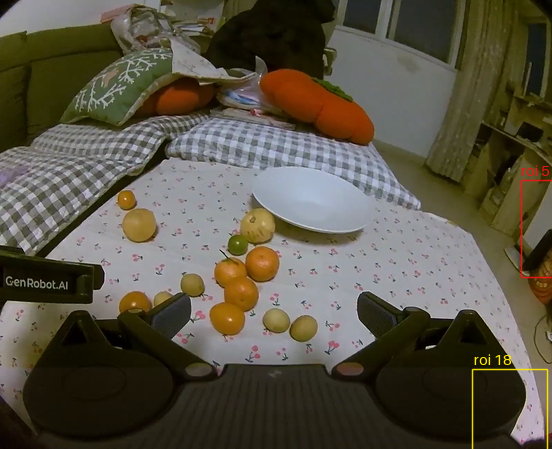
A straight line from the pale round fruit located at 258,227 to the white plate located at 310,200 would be 16.2 cm long.
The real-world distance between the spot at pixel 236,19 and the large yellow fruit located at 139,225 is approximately 133.0 cm.
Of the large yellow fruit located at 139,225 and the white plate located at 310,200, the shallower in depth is the large yellow fruit.
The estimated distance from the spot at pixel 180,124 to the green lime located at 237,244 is 47.5 cm.
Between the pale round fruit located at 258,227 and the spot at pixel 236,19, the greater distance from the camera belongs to the spot at pixel 236,19.
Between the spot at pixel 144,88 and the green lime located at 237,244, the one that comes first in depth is the green lime located at 237,244.
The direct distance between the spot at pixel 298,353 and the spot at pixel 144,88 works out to 66.0 cm.
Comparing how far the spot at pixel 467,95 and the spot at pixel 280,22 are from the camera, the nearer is the spot at pixel 280,22.
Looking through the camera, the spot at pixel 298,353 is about 24.4 cm away.
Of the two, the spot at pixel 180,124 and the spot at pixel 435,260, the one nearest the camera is the spot at pixel 435,260.
